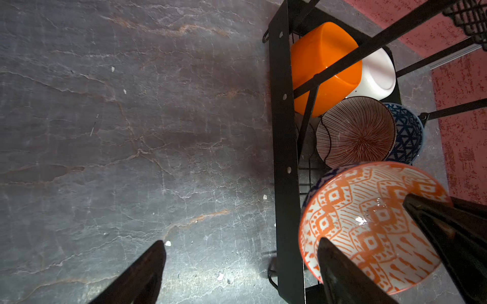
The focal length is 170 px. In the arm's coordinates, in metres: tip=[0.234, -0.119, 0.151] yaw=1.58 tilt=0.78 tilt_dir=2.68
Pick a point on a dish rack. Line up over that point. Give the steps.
Dish rack: pixel (296, 18)
Going straight down, the gripper lands at: (197, 215)
Error right in the picture: about 0.108 m
Error up in the picture: about 0.246 m
Picture right, in the arm's axes = (cos(yaw), sin(yaw)) = (cos(1.58), sin(1.58)) = (-0.009, 1.000)
Picture up, in the arm's axes = (-sin(yaw), cos(yaw)) = (-1.000, -0.009)
Move = error right * picture right + error up * picture up = 0.108 * (-0.009, 1.000) + 0.246 * (-1.000, -0.009) = (-0.247, 0.106) m
Target = tip + move = (0.234, -0.119) + (-0.247, 0.106) = (-0.013, -0.013) m
Distance to move = sqrt((-0.247)^2 + 0.106^2) = 0.269 m
Lined up before the move (within 0.02 m)? 0.269 >= 0.02, so no
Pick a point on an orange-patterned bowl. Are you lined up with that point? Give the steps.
Orange-patterned bowl: pixel (354, 212)
Going straight down, the gripper lands at: (197, 215)
Error right in the picture: about 0.145 m
Error up in the picture: about 0.007 m
Picture right, in the arm's axes = (cos(yaw), sin(yaw)) = (cos(1.58), sin(1.58)) = (-0.009, 1.000)
Picture up, in the arm's axes = (-sin(yaw), cos(yaw)) = (-1.000, -0.009)
Move = error right * picture right + error up * picture up = 0.145 * (-0.009, 1.000) + 0.007 * (-1.000, -0.009) = (-0.008, 0.145) m
Target = tip + move = (0.234, -0.119) + (-0.008, 0.145) = (0.226, 0.026) m
Distance to move = sqrt((-0.008)^2 + 0.145^2) = 0.145 m
Lined up (within 0.02 m)? 0.145 >= 0.02, so no
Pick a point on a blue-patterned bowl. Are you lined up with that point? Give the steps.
Blue-patterned bowl: pixel (410, 134)
Going straight down, the gripper lands at: (197, 215)
Error right in the picture: about 0.325 m
Error up in the picture: about 0.112 m
Picture right, in the arm's axes = (cos(yaw), sin(yaw)) = (cos(1.58), sin(1.58)) = (-0.009, 1.000)
Picture up, in the arm's axes = (-sin(yaw), cos(yaw)) = (-1.000, -0.009)
Move = error right * picture right + error up * picture up = 0.325 * (-0.009, 1.000) + 0.112 * (-1.000, -0.009) = (-0.115, 0.324) m
Target = tip + move = (0.234, -0.119) + (-0.115, 0.324) = (0.119, 0.205) m
Distance to move = sqrt((-0.115)^2 + 0.324^2) = 0.344 m
Lined up (within 0.02 m)? 0.344 >= 0.02, so no
